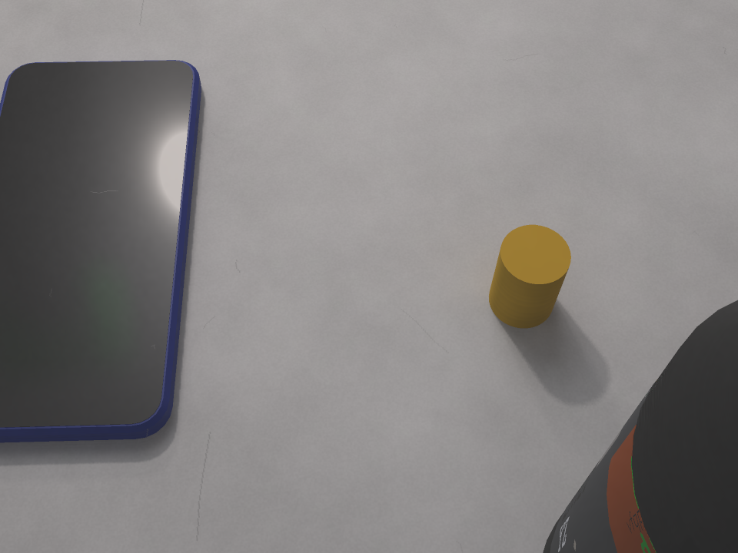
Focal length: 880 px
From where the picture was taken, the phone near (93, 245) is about 28 centimeters away.
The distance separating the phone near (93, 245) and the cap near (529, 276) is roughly 14 centimeters.
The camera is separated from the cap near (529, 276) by 25 centimeters.
